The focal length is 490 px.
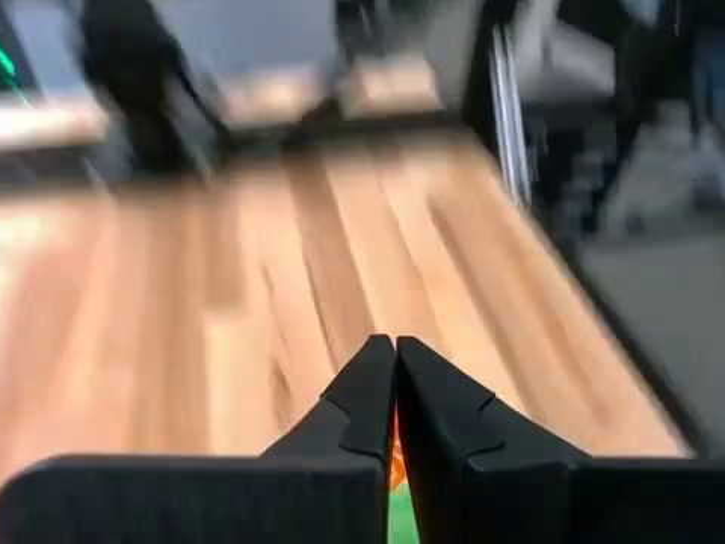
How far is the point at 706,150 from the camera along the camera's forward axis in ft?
5.371

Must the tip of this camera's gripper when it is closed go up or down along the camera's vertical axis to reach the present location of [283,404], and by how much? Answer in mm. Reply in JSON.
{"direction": "down", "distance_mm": 75}

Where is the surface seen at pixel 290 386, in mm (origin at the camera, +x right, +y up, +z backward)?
(-53, -84, -359)

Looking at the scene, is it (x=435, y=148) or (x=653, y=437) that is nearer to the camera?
(x=653, y=437)

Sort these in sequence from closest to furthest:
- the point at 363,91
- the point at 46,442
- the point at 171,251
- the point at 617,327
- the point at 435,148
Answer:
the point at 46,442, the point at 617,327, the point at 171,251, the point at 435,148, the point at 363,91

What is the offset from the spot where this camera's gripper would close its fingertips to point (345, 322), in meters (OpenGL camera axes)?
(-0.022, -0.021, -0.289)

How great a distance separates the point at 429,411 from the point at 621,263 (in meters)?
1.543

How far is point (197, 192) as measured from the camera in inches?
19.80

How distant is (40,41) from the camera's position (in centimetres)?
125.9

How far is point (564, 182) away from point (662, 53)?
17.6cm

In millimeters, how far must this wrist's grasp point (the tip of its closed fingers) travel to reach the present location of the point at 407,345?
12

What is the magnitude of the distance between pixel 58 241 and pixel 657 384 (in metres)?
0.526

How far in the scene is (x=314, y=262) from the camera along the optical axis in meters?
0.442

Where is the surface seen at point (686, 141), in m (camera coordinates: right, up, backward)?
(1.181, 0.476, -1.789)

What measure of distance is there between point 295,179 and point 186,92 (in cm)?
14.0

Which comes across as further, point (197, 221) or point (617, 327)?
point (197, 221)

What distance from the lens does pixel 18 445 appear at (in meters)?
0.321

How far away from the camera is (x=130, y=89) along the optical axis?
1.482 ft

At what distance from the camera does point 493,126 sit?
549 millimetres

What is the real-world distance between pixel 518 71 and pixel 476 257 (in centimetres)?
21.0

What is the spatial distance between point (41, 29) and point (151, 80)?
1106 millimetres

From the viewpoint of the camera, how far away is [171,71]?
0.449 m

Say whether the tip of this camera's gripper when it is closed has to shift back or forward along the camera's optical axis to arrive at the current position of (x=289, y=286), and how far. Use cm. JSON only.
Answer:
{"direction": "forward", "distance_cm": 31.4}

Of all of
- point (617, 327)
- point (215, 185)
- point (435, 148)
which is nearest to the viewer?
point (617, 327)

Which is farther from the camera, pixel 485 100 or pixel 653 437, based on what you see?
pixel 485 100

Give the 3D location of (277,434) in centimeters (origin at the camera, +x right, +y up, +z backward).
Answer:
(-5.9, -11.2, -33.3)

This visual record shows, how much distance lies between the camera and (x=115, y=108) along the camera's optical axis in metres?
0.471
